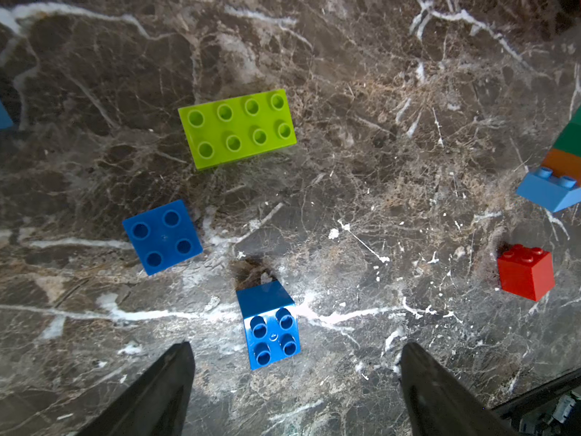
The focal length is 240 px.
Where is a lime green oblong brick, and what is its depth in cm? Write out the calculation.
Pixel: (233, 129)
Opposite edges: (187, 139), (290, 113)
Apparent size = sqrt((290 - 187)^2 + (139 - 113)^2) = 106 px
Real size: about 6.3 cm
Depth = focal length * real size / apparent size = 240 * 6.3 / 106 = 14.3 cm
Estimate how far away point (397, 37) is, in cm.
19.7
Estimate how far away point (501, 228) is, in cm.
26.5
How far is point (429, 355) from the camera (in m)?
0.084
